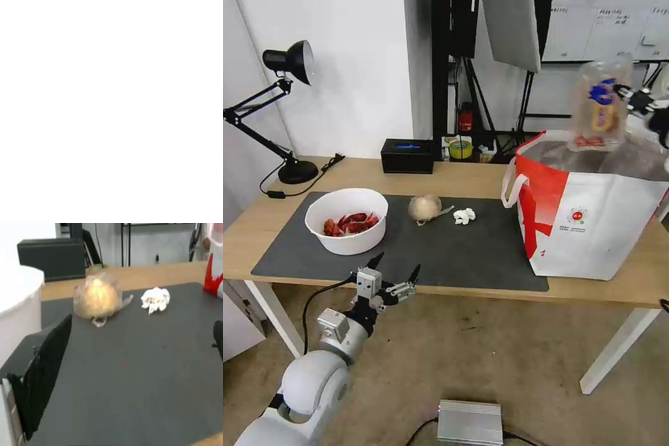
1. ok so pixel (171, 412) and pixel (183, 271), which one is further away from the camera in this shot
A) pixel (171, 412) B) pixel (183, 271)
B)
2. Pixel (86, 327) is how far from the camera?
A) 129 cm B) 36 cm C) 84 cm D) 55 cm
B)
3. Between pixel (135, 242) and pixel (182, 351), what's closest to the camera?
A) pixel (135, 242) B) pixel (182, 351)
B)
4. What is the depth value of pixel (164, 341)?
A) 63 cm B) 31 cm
B)
